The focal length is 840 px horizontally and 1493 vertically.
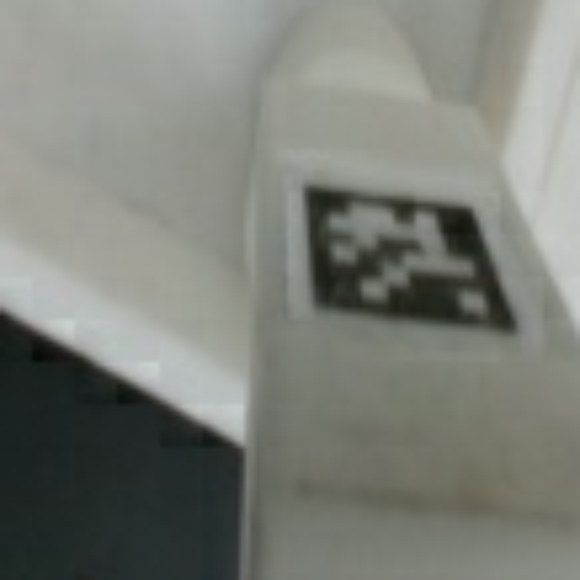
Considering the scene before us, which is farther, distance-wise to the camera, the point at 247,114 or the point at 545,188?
the point at 247,114

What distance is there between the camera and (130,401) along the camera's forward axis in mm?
168

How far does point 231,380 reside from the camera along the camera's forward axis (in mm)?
136

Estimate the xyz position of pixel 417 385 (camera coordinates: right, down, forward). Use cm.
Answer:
(1.1, 0.5, 7.0)

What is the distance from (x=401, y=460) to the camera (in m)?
0.063

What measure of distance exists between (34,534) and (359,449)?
12.6 cm

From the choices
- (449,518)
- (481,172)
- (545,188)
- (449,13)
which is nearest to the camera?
(449,518)

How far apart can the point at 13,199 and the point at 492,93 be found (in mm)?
80

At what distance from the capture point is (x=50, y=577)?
176 millimetres

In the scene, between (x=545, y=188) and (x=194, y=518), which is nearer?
(x=545, y=188)

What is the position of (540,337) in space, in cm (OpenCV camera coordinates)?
(2.4, 0.3, 7.8)

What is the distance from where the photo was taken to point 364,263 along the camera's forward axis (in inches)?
3.36

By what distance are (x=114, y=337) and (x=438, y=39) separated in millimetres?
64

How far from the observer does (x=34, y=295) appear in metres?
0.134

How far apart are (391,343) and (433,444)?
1.1 centimetres

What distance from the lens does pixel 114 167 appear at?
157 millimetres

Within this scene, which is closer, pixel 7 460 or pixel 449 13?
pixel 449 13

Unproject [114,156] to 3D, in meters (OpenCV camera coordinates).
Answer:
(-0.032, -0.014, 0.156)

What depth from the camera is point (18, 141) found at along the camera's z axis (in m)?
0.156

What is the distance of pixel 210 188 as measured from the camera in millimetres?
157

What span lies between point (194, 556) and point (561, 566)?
12.3 cm

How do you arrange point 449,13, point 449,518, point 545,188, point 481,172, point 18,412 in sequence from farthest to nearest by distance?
point 18,412 → point 449,13 → point 545,188 → point 481,172 → point 449,518
